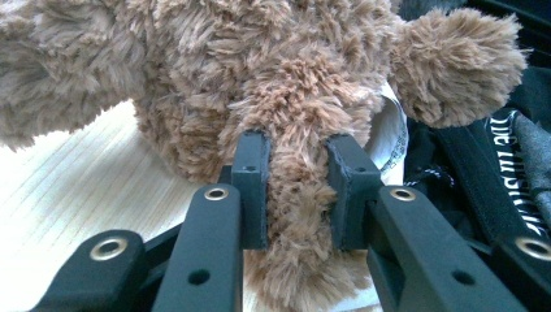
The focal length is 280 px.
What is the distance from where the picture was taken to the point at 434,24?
0.119 meters

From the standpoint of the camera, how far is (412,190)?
7.7 centimetres

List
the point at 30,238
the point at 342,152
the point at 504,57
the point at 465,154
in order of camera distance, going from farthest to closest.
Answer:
1. the point at 465,154
2. the point at 30,238
3. the point at 504,57
4. the point at 342,152

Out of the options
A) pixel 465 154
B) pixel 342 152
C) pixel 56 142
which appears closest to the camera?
pixel 342 152

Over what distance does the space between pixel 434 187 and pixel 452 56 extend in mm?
97

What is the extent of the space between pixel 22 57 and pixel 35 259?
89 mm

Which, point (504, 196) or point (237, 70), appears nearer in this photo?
point (237, 70)

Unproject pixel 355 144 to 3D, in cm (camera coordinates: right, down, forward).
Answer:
(2.6, -0.4, 9.3)

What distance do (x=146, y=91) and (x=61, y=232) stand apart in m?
0.080

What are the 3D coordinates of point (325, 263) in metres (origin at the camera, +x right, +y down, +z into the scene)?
(0.017, 0.036, 0.094)

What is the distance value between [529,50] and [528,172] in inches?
8.33

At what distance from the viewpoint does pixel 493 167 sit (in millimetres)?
185

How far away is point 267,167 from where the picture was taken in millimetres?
91

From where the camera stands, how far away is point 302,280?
0.093 m

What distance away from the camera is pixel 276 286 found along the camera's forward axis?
0.093 metres

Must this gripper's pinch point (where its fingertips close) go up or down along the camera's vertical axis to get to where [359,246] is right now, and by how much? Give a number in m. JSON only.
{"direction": "down", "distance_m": 0.026}

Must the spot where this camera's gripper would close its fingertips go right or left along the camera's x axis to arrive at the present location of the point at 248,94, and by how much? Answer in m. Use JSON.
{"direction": "left", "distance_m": 0.020}

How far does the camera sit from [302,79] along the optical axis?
0.101 metres

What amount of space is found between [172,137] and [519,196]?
0.216 m

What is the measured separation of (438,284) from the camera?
0.049m

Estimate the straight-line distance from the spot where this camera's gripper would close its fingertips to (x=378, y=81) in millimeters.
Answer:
47

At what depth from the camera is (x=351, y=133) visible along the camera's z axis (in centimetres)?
9.9

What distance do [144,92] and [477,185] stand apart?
0.200 metres

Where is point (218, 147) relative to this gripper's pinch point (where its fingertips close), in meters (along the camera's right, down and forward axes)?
(-0.036, -0.006, 0.017)

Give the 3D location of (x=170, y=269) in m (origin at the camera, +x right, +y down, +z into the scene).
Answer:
(-0.020, 0.021, 0.053)

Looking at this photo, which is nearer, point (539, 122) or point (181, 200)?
point (181, 200)

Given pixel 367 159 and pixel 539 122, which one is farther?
pixel 539 122
